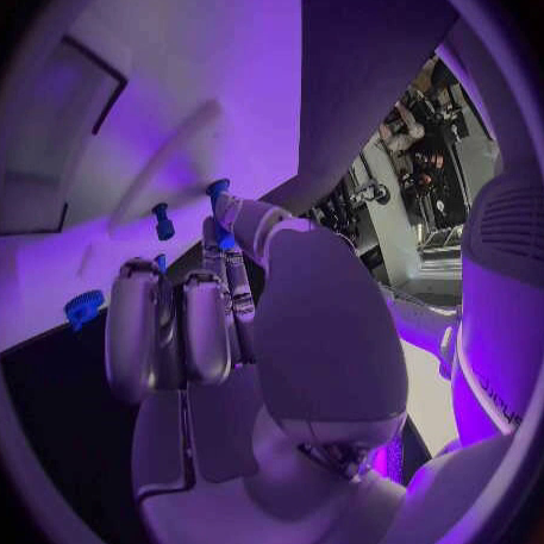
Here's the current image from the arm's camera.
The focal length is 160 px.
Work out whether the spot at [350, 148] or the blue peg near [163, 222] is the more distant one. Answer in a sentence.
Out of the spot at [350, 148] and the blue peg near [163, 222], the one further from the camera is the spot at [350, 148].
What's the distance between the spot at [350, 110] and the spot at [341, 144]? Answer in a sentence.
From the spot at [350, 110] to the spot at [341, 144] it is 0.073 m.
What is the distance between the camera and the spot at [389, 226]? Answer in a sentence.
The distance between the camera and the spot at [389, 226] comes out to 2.296 m.
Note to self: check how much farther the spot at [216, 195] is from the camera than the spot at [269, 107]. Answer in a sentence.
With the spot at [269, 107] set to zero depth, the spot at [216, 195] sits at 0.034 m.
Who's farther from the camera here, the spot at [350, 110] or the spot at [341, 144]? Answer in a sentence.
Of the pair the spot at [350, 110] and the spot at [341, 144], the one farther out is the spot at [341, 144].
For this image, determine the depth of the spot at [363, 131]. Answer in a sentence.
From where the picture was taken, the spot at [363, 131] is about 0.174 m away.
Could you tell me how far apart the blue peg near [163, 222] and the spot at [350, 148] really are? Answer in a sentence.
The real-world distance between the blue peg near [163, 222] and the spot at [350, 148] is approximately 0.272 m.
